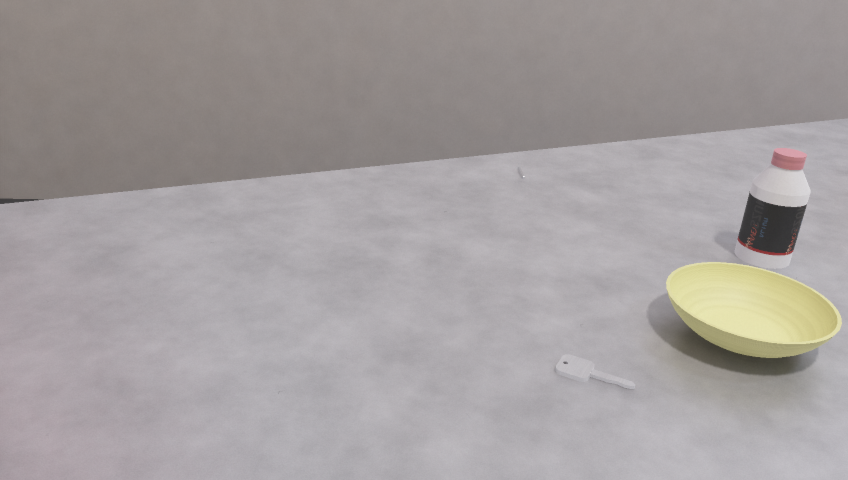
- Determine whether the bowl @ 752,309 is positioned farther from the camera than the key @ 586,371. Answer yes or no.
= Yes.
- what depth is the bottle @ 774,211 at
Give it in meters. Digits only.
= 0.729
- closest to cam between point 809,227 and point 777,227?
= point 777,227
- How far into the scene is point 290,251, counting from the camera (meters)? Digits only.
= 0.730
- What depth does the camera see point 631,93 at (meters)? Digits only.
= 3.025
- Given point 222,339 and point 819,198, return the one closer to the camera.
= point 222,339
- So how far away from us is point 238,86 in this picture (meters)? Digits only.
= 2.894
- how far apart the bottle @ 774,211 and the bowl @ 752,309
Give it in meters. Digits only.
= 0.126
